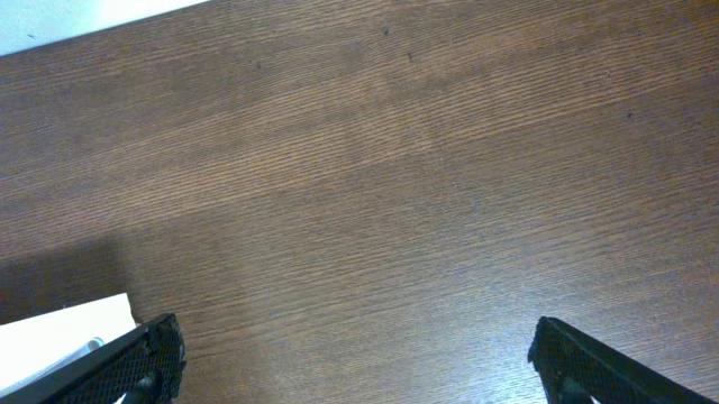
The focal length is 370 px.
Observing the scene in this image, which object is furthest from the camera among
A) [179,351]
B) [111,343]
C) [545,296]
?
[545,296]

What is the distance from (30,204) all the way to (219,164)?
146mm

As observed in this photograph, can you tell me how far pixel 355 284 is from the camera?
0.863 feet

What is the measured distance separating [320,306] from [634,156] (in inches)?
9.90

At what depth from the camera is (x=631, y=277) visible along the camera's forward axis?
25.9 centimetres

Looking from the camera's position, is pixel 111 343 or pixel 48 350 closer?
pixel 111 343

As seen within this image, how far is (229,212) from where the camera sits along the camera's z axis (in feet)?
0.87

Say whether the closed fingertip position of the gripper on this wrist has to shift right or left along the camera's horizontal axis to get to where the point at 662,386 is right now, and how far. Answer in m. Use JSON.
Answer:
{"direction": "right", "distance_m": 0.051}

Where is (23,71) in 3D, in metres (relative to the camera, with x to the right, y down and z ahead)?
(-0.250, -0.097, 0.272)

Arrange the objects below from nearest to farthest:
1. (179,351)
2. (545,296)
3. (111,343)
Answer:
(111,343) < (179,351) < (545,296)

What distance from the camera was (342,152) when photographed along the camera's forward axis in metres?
0.27

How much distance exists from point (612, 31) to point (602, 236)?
14.9 cm

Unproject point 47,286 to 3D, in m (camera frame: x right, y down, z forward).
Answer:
(-0.229, 0.064, 0.268)

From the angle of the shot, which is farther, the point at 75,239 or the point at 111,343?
the point at 75,239

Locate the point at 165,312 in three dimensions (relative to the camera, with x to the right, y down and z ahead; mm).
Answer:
(-140, 82, 266)

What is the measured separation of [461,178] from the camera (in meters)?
0.26

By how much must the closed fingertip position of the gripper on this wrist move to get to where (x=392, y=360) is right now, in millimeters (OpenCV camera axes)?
(26, 81, 167)

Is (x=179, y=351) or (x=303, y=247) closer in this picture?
(x=179, y=351)

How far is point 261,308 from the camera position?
10.41 inches

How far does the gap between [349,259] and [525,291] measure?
0.420ft

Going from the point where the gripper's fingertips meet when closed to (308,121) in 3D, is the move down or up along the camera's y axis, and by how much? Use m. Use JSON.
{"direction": "up", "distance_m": 0.092}

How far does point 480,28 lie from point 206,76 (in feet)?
0.67

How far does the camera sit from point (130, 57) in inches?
10.62

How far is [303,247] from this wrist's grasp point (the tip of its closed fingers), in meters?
0.17

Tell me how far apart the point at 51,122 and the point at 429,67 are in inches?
11.21

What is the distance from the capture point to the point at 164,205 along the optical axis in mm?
267

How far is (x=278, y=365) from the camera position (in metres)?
0.26
